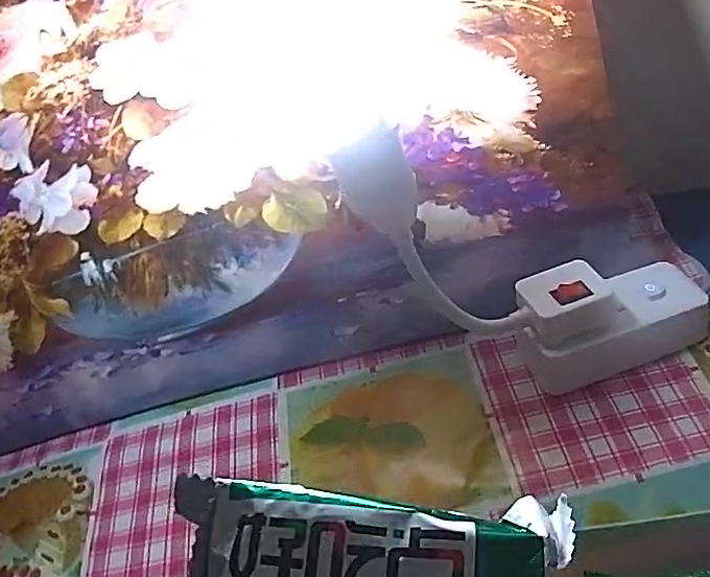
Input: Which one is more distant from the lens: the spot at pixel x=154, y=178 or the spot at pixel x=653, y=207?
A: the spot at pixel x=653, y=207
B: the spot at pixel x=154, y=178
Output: A
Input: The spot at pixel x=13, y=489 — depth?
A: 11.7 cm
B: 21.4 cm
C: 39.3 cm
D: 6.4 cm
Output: C
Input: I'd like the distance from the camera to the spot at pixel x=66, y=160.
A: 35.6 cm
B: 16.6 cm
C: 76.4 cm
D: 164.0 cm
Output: A
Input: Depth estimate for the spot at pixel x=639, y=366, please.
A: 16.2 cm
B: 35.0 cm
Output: B
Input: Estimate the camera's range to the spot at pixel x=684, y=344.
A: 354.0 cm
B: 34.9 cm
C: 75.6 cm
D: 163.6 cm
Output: B
